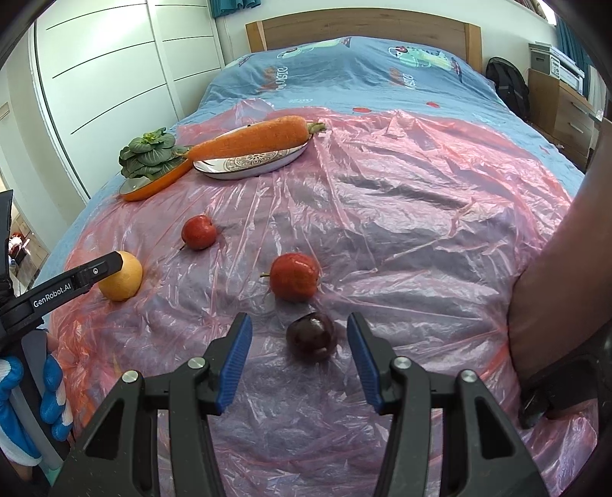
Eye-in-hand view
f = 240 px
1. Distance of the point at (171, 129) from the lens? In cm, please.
approximately 66 centimeters
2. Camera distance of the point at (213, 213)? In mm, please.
approximately 235 millimeters
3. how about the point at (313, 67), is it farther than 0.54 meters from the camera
yes
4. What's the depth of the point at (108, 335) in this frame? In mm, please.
approximately 154 millimeters
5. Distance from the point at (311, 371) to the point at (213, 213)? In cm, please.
approximately 18 centimeters
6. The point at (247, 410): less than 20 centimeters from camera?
yes
